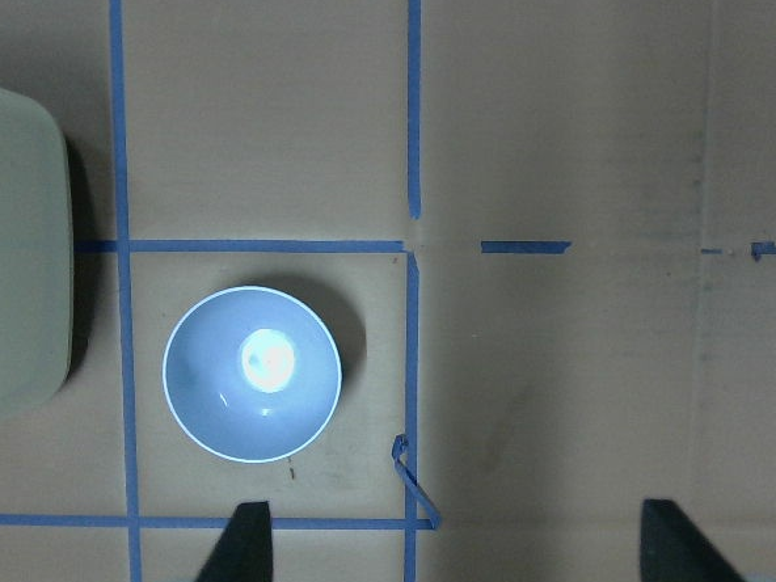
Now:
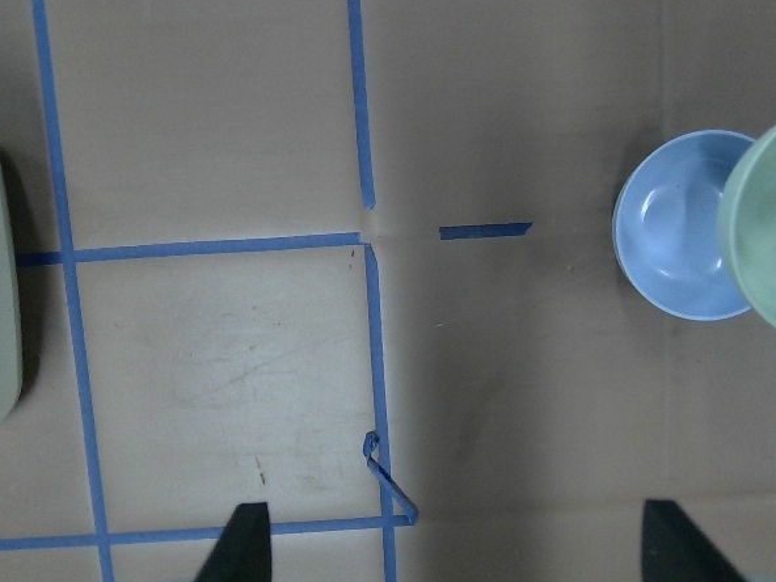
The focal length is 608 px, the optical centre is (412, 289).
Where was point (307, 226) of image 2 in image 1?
[353, 231]
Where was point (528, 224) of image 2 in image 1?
[568, 243]
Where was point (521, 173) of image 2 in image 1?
[563, 194]
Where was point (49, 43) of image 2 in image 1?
[122, 43]
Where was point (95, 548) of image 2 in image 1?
[125, 530]
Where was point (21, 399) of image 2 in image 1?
[68, 380]
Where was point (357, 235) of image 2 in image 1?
[401, 243]
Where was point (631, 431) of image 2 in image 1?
[655, 453]
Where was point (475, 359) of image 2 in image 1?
[507, 371]
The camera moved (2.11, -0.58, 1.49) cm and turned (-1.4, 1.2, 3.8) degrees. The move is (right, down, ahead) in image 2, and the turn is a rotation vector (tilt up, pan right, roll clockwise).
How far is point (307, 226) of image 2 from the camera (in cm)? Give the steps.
Same point in image 1: (353, 231)
Lens distortion: small
Without the rotation = (353, 231) rotated by (1.4, -1.2, -3.8) degrees = (336, 220)
Disparity in x = 336 - 307 = 29 px
Pixels from centre = 336 - 412 = -76 px
Depth = (focal length * move right - pixels from centre * move ahead) / disparity = (608 * 2.11 - (-76) * 1.49) / 29 = (1282.88 - (-113.24)) / 29 = 1396.12 / 29 = 48.1 cm
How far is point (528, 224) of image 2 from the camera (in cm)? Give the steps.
Same point in image 1: (568, 243)
Lens distortion: small
Without the rotation = (568, 243) rotated by (1.4, -1.2, -3.8) degrees = (551, 219)
Disparity in x = 551 - 528 = 23 px
Pixels from centre = 551 - 412 = 139 px
Depth = (focal length * move right - pixels from centre * move ahead) / disparity = (608 * 2.11 - 139 * 1.49) / 23 = (1282.88 - 207.11) / 23 = 1075.77 / 23 = 46.8 cm
